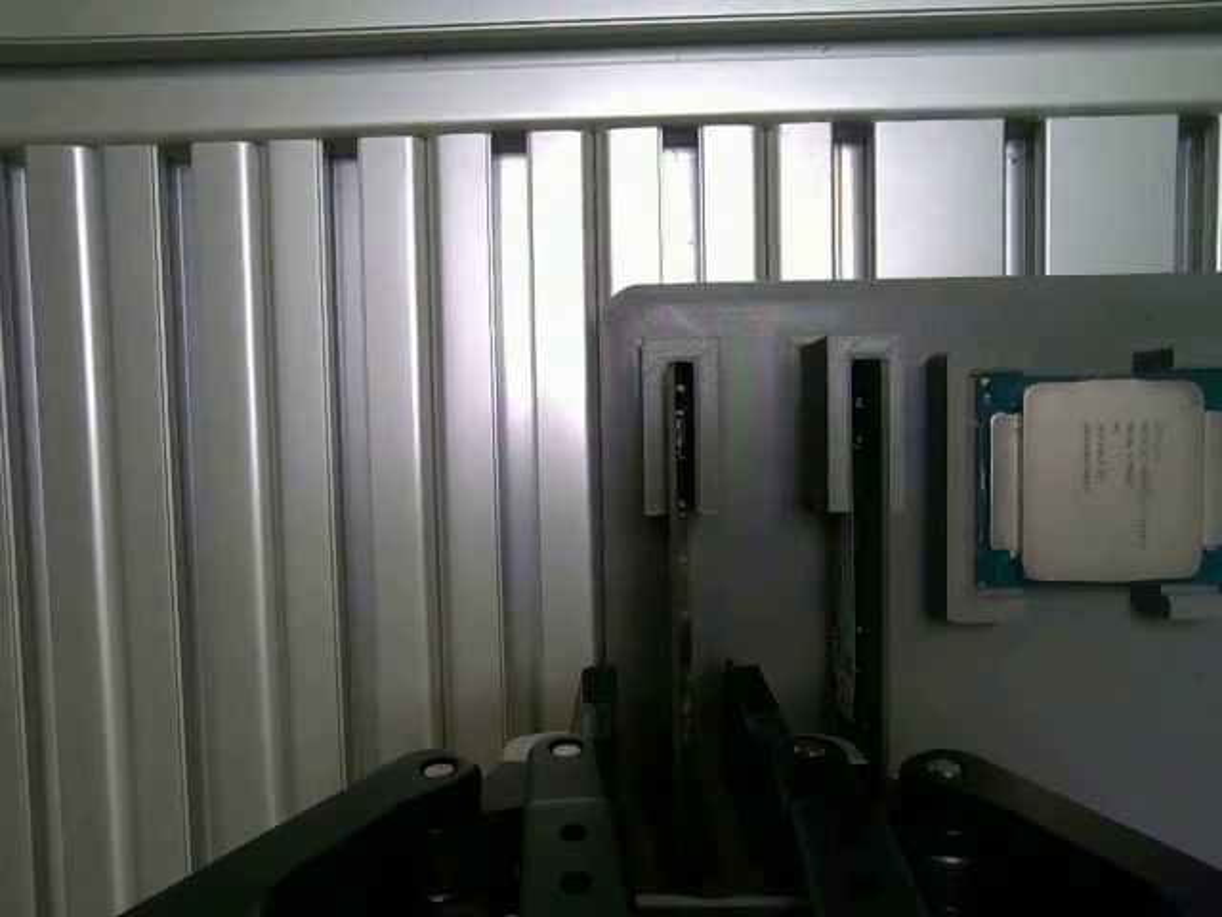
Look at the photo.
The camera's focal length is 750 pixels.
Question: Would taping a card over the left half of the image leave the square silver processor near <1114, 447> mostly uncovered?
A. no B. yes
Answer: B

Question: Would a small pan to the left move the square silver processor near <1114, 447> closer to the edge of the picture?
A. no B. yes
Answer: B

